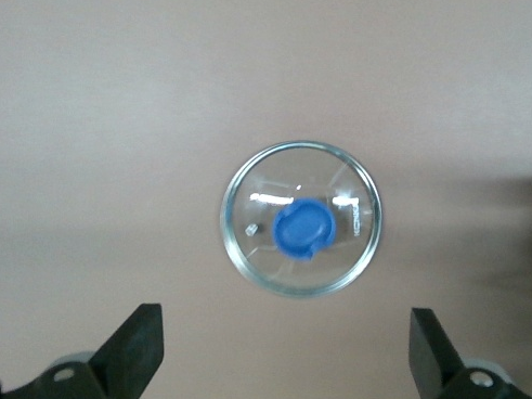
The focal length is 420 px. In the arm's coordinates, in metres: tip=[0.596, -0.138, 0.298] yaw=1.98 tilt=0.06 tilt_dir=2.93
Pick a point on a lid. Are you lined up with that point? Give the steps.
Lid: pixel (301, 211)
Spot straight below the gripper: (294, 227)
Error right in the image ≈ 0.006 m
Error up in the image ≈ 0.015 m
Image right, in the arm's axes = (cos(yaw), sin(yaw)) = (cos(1.98), sin(1.98)) = (-0.398, 0.917)
Image up, in the arm's axes = (-sin(yaw), cos(yaw)) = (-0.917, -0.398)
Move = error right · image right + error up · image up = 0.006 · (-0.398, 0.917) + 0.015 · (-0.917, -0.398) = (-0.016, 0.000) m
New position = tip + move = (0.596, -0.138) + (-0.016, 0.000) = (0.580, -0.138) m
Distance to move = √((-0.016)² + 0.000²) = 0.016 m
Lined up (within 0.02 m)? 0.016 < 0.02, so yes
